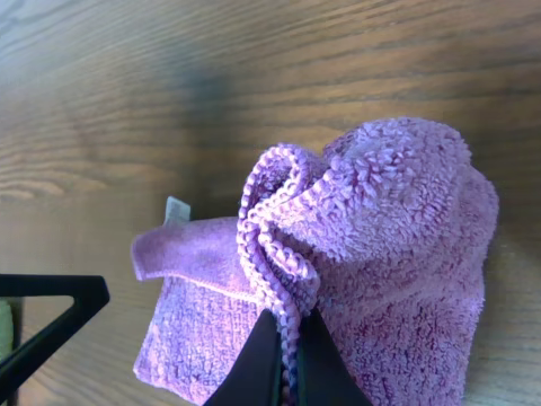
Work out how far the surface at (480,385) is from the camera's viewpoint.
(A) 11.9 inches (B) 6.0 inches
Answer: B
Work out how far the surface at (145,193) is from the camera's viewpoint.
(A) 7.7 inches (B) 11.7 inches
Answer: B
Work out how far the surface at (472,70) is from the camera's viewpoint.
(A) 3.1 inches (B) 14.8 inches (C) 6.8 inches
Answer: C
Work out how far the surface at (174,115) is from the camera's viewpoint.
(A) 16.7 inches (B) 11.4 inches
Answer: B
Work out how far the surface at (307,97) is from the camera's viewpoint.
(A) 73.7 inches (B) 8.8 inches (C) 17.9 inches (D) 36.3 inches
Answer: B
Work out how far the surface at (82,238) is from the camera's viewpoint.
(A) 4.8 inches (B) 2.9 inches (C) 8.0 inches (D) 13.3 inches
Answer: D
